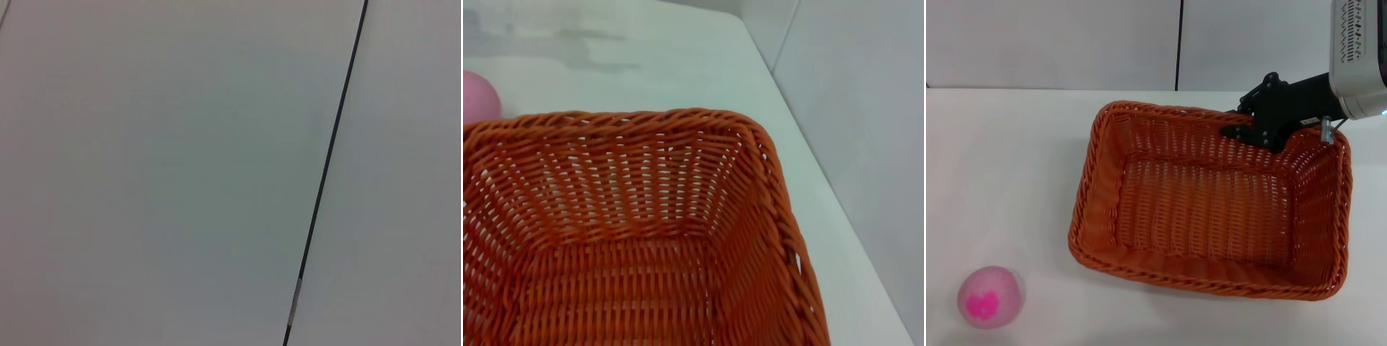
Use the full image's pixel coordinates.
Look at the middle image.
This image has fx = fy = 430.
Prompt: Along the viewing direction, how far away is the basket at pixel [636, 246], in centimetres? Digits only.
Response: 35.1

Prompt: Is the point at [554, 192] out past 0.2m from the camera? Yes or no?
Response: Yes

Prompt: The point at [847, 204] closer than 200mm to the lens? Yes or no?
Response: No

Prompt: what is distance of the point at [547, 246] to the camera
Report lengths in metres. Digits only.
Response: 0.335

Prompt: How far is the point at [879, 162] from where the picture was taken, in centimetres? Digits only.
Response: 38.2

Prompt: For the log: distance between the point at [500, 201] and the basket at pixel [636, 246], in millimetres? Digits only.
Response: 108

